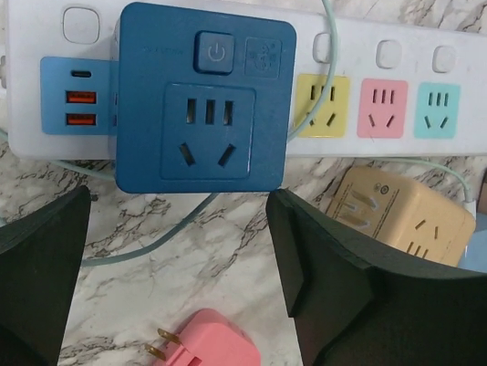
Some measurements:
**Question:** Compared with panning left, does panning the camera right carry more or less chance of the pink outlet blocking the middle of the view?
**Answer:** more

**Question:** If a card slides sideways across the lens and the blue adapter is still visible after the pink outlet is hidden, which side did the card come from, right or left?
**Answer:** right

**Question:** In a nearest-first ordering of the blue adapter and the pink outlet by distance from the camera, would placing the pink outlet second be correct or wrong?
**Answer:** correct

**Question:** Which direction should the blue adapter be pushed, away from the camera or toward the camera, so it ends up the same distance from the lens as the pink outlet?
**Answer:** away from the camera

